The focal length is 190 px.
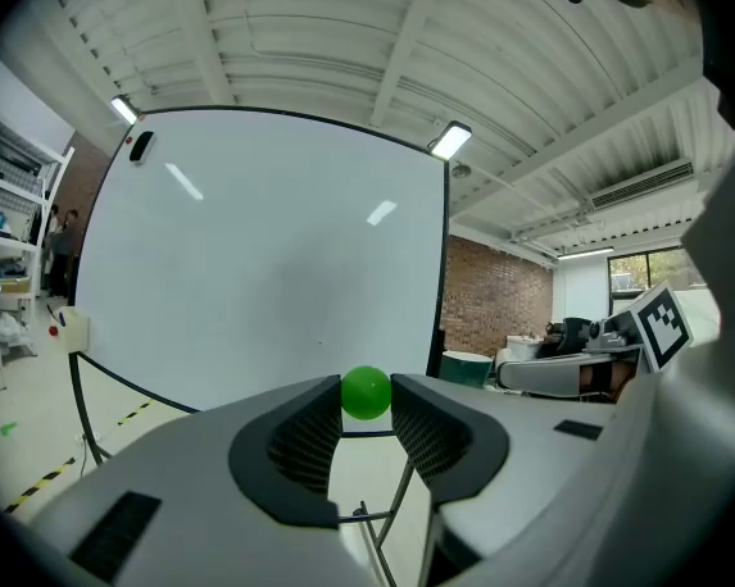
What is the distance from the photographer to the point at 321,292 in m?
0.454

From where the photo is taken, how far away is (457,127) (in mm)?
1071

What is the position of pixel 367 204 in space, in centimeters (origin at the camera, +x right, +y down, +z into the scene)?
(0.0, -23.9, 48.5)

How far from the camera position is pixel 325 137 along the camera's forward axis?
454mm

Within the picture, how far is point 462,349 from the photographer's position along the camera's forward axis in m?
3.134

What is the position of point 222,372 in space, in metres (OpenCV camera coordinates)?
(-0.347, 0.195, 0.389)

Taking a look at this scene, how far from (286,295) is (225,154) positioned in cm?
43.4

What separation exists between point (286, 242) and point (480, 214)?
382.4cm

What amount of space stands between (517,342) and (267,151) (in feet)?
14.792

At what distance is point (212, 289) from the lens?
0.385 metres

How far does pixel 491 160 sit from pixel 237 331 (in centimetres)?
283.9

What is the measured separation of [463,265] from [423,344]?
3234mm

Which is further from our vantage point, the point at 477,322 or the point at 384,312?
the point at 477,322

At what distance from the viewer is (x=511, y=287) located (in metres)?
3.547

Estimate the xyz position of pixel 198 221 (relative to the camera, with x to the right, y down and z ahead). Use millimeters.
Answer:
(-423, -173, 371)

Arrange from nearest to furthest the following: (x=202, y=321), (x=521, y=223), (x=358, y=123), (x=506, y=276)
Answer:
(x=202, y=321)
(x=358, y=123)
(x=521, y=223)
(x=506, y=276)

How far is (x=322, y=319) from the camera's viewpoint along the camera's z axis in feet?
1.490

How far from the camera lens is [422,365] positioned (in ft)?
1.717

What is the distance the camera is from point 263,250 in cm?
41.8

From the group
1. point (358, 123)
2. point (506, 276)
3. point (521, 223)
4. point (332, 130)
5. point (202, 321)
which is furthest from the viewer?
point (506, 276)

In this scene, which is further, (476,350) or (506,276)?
(506,276)

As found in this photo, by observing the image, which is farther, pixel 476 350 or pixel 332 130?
pixel 476 350

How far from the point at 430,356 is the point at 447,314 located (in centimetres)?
281.0
